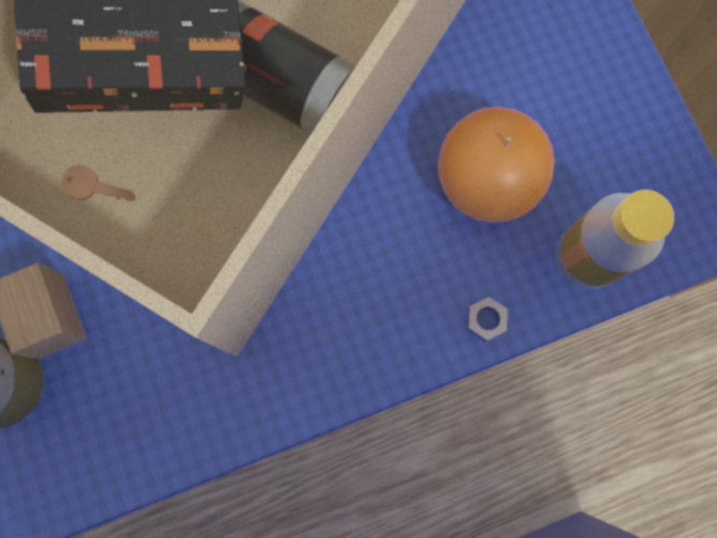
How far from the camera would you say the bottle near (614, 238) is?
0.401 metres
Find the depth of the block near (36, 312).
0.439 metres
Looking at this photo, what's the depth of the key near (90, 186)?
0.494 metres
